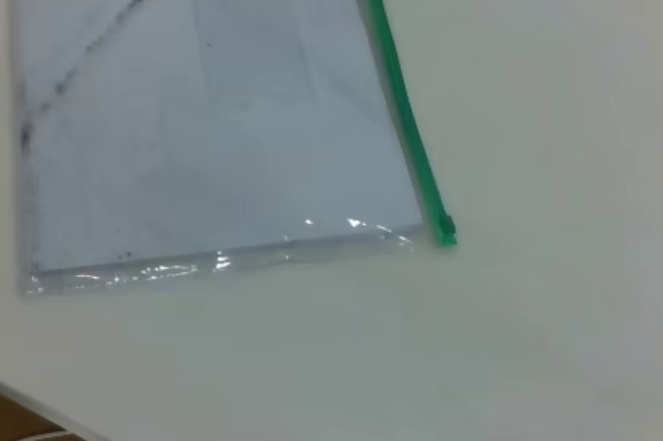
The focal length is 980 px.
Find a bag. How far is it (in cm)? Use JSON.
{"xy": [206, 97], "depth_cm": 58.9}
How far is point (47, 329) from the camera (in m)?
0.503
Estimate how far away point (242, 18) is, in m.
0.625
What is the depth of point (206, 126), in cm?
57.7
